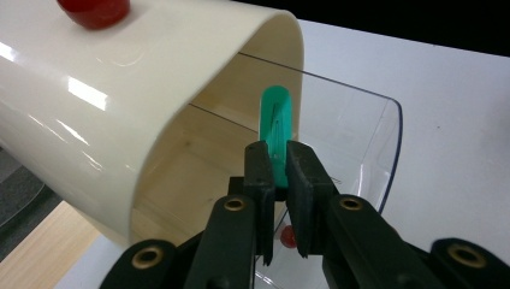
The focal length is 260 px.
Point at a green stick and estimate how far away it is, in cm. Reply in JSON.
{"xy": [277, 121], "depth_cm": 12.2}
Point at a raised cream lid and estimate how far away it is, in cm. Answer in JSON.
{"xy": [150, 107], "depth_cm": 7.7}
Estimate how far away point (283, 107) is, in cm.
12.4
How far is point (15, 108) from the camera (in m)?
0.10
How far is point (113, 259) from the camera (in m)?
0.27
